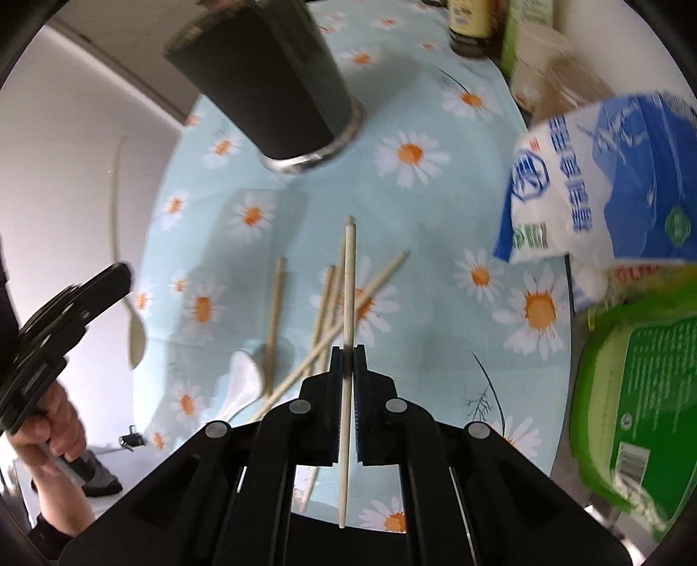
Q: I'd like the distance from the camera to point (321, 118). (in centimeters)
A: 18.6
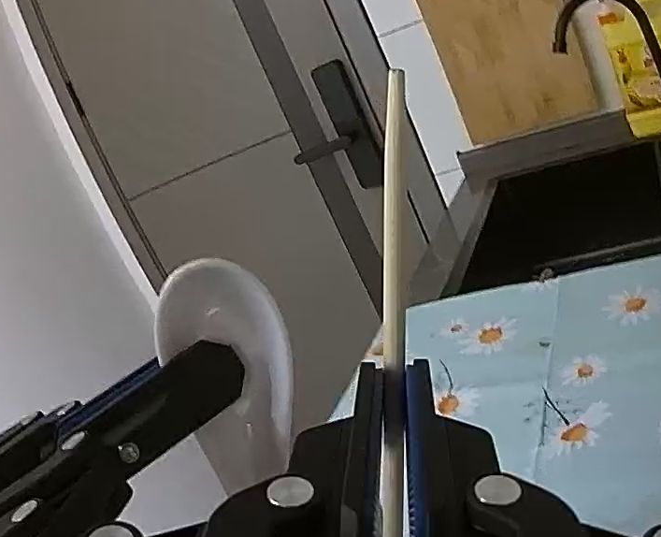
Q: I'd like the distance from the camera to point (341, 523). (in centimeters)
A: 7.7
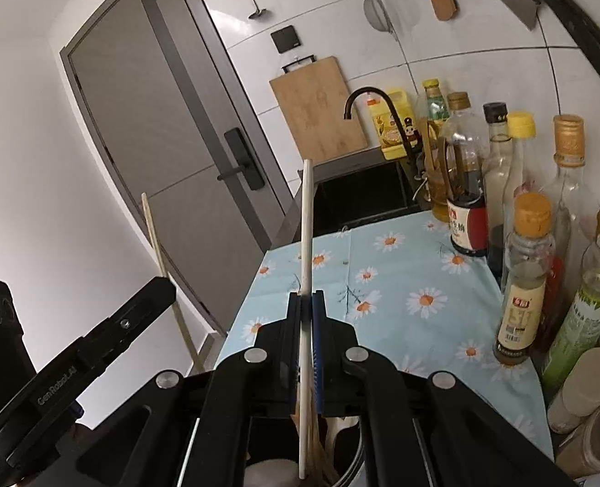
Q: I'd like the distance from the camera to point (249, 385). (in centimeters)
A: 7.0
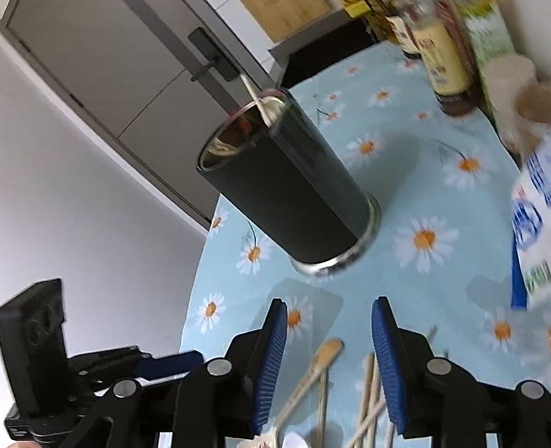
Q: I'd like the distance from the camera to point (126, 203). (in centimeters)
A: 161.4
